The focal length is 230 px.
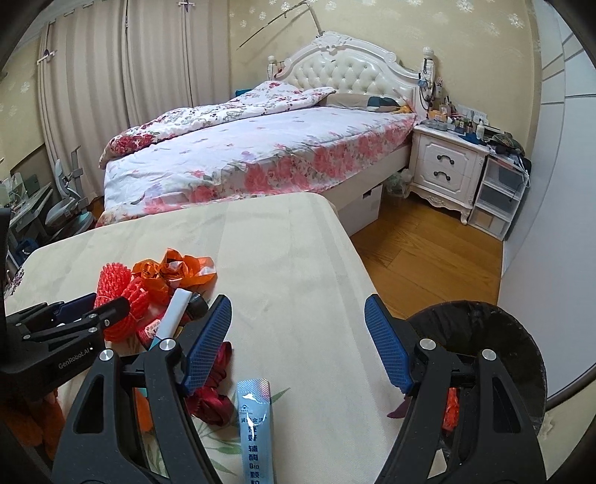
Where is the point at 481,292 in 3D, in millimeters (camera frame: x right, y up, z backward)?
(909, -263, -859)

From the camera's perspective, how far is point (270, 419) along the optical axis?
4.50 inches

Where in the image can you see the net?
[120,293]

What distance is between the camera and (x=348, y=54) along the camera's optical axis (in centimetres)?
151.3

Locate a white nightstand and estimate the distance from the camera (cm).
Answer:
(442,166), 122.2 cm

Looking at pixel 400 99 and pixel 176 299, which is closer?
pixel 176 299

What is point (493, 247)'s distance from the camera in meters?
1.093

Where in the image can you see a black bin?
(495,334)

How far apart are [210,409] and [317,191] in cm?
69.6

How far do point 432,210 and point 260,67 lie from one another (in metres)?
2.618

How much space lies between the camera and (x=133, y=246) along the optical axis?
0.268m

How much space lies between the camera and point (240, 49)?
2.145 meters

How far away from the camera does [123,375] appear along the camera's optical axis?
54 mm

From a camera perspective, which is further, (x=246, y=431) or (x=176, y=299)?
(x=176, y=299)

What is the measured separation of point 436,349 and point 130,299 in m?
0.218

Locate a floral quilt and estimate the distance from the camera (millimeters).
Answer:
(260, 157), 604 millimeters

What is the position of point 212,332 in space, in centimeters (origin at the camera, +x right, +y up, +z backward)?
(-3.6, -3.9, -8.7)

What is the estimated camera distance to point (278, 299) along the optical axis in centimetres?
19.7

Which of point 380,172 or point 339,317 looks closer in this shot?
point 339,317

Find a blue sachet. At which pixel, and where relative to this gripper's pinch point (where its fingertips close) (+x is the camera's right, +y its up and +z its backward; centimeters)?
(254, 420), offset (-2.9, -7.8, 1.9)

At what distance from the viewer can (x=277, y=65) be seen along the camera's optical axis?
2120 millimetres

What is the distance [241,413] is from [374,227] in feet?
4.233
